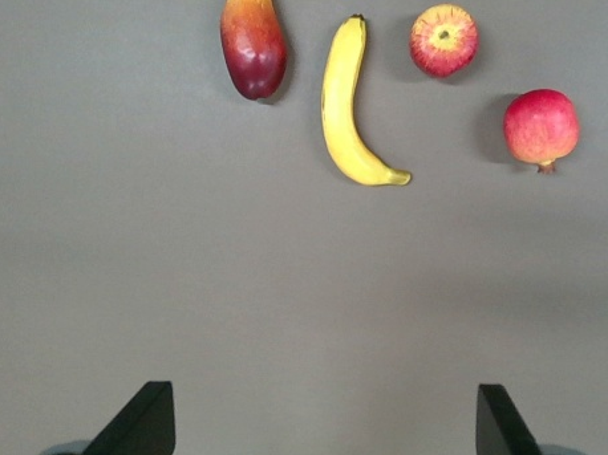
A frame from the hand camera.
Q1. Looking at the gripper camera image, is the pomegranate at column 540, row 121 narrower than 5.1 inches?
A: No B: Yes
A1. B

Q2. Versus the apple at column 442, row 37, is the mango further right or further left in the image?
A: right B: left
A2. B

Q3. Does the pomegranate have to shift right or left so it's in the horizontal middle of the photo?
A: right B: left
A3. B

